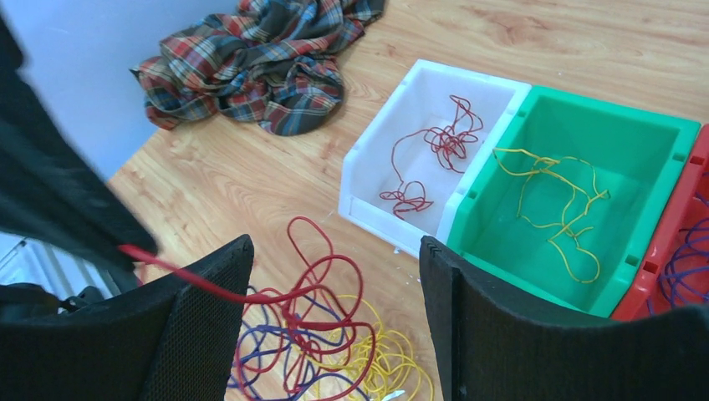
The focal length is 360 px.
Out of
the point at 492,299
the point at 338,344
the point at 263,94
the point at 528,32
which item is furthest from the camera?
the point at 263,94

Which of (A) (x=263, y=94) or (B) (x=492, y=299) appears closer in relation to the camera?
(B) (x=492, y=299)

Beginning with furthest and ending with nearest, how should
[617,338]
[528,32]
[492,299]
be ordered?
[528,32] → [492,299] → [617,338]

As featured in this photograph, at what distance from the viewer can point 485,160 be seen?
30.1 cm

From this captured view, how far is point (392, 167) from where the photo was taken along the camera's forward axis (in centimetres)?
41.5

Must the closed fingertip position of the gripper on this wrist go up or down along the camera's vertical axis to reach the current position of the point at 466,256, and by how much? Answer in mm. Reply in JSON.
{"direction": "down", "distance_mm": 29}

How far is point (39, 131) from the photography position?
82 mm

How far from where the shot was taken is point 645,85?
370 millimetres

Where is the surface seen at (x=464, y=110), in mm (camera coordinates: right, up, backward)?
(123, 95, -388)

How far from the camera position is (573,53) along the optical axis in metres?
0.418

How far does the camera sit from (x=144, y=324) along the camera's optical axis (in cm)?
7.0

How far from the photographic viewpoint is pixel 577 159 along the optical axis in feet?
1.139

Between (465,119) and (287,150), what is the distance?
0.770 feet

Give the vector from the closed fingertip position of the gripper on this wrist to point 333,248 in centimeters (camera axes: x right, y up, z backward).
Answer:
(-1.4, -3.6, -24.9)

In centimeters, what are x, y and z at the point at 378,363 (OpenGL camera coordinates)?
(2.5, -15.0, -32.5)

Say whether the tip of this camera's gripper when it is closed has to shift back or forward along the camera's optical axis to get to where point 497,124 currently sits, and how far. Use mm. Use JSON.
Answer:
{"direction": "forward", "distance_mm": 166}

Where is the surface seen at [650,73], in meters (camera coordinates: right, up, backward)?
(0.315, 0.131, -0.375)

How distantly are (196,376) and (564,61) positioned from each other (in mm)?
481

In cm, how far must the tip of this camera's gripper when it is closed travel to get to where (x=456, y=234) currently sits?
17.3

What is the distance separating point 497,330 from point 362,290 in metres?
0.295

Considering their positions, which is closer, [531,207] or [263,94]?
[531,207]

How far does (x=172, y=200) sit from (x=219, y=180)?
0.079 m

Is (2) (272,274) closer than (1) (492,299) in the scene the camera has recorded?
No

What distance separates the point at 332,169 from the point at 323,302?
16.5 cm

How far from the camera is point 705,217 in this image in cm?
29.5

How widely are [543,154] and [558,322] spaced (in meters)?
0.352

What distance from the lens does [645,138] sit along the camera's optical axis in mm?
285
